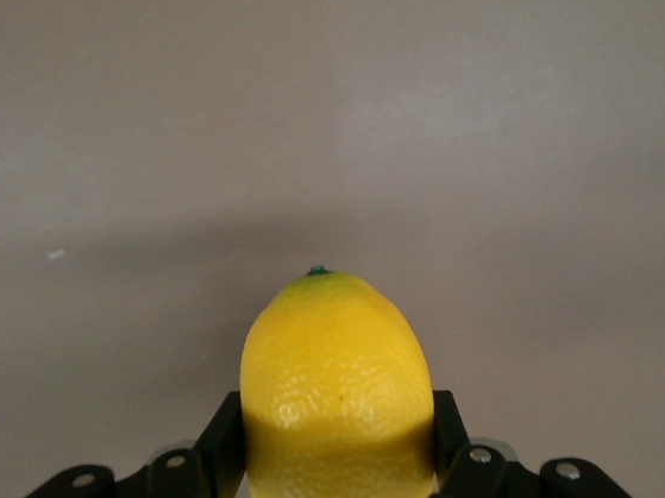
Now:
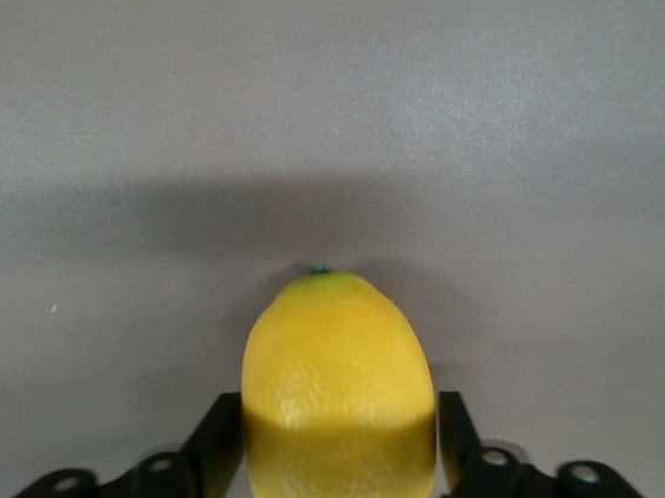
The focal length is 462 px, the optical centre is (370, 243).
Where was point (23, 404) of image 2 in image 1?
[215, 315]
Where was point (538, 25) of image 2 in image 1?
[502, 75]
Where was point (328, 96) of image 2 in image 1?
[388, 123]
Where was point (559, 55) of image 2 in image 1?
[515, 91]
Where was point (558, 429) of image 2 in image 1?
[534, 311]
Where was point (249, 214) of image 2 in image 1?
[345, 192]
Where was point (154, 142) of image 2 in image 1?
[290, 154]
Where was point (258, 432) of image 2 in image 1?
moved
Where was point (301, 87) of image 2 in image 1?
[372, 118]
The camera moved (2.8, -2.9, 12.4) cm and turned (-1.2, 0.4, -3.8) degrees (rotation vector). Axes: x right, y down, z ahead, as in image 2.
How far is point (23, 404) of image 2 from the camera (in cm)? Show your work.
In image 1: (215, 315)
Lens distortion: small
Without the rotation = (215, 315) rotated by (1.2, -0.4, 3.8) degrees = (208, 295)
Disparity in x = 208 - 23 = 185 px
Pixels from centre = 208 - 370 = -162 px
Depth = (focal length · move right - pixels from centre · move ahead) / disparity = (462 · 2.8 - (-162) · 12.4) / 185 = (1293.6 - (-2008.8)) / 185 = 3302.4 / 185 = 17.9 cm
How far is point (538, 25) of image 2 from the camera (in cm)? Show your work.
In image 1: (502, 75)
Lens distortion: small
Without the rotation = (502, 75) rotated by (1.2, -0.4, 3.8) degrees = (511, 73)
Disparity in y = 73 - 25 = 48 px
Pixels from centre = 73 - 243 = -170 px
Depth = (focal length · move down - pixels from centre · move ahead) / disparity = (462 · (-2.9) - (-170) · 12.4) / 48 = (-1339.8 - (-2108)) / 48 = 768.2 / 48 = 16.0 cm
